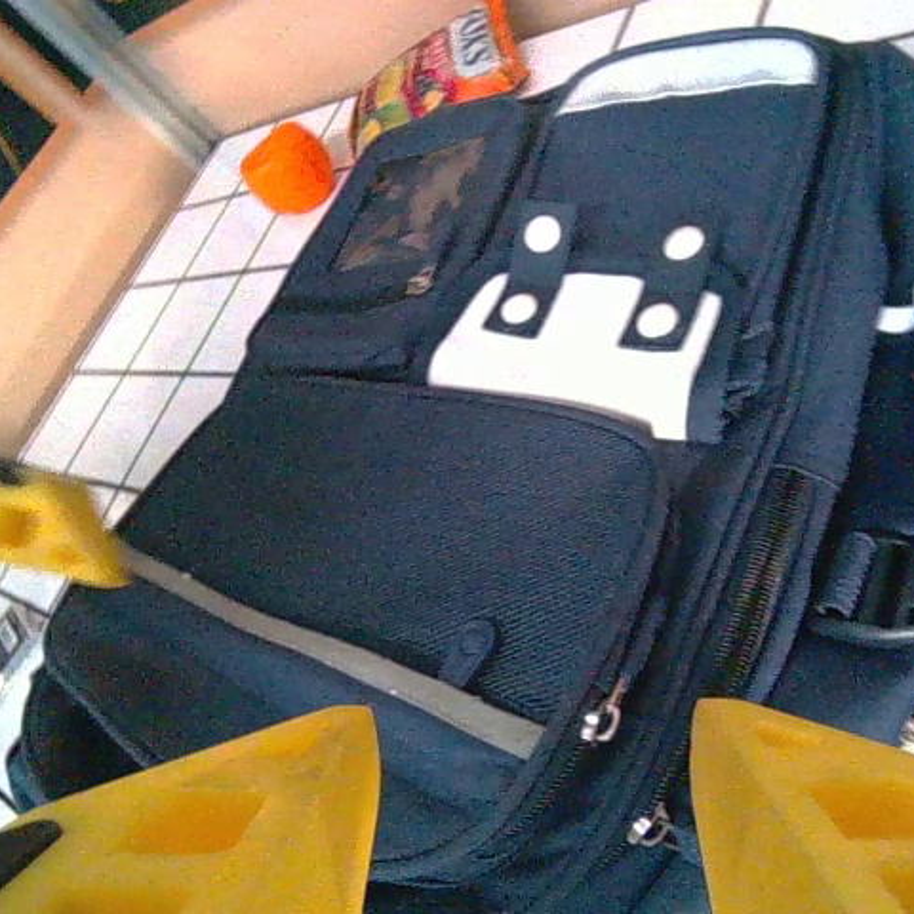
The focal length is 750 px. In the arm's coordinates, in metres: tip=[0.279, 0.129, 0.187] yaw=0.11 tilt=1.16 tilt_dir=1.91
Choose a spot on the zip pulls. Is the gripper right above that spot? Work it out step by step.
Zip pulls: at (606, 720)
Where the gripper would land: (738, 853)
Offset right in the image ~ -0.029 m
Offset up in the image ~ 0.034 m
Image right, in the arm's axes = (cos(yaw), sin(yaw)) = (cos(0.11), sin(0.11)) = (0.994, 0.110)
Image up, in the arm's axes = (-sin(yaw), cos(yaw)) = (-0.110, 0.994)
Move = offset right * image right + offset up * image up = -0.029 * (0.994, 0.110) + 0.034 * (-0.110, 0.994) = (-0.033, 0.031) m
Goal = tip + move = (0.279, 0.129) + (-0.033, 0.031) = (0.246, 0.160) m
Length of the move = sqrt((-0.033)**2 + 0.031**2) = 0.045 m
Lined up (within 0.02 m)? 0.045 >= 0.02, so no
